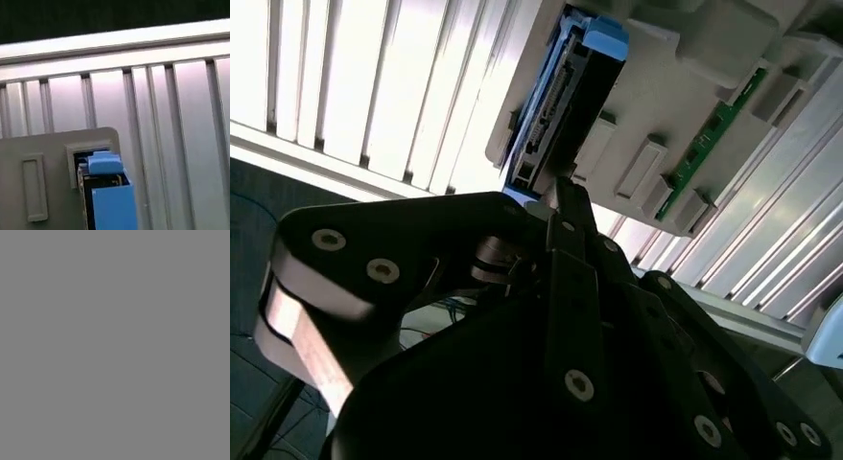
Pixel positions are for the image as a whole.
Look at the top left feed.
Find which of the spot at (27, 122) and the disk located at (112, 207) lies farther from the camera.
the spot at (27, 122)
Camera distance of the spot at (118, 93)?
approximately 0.340 m
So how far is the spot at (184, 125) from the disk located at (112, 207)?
approximately 0.185 m
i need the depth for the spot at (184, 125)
approximately 0.344 m
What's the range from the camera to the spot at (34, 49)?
approximately 0.333 m
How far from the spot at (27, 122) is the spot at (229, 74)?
approximately 0.197 m
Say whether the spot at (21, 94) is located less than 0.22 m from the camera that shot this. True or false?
false
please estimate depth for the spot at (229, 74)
approximately 0.353 m
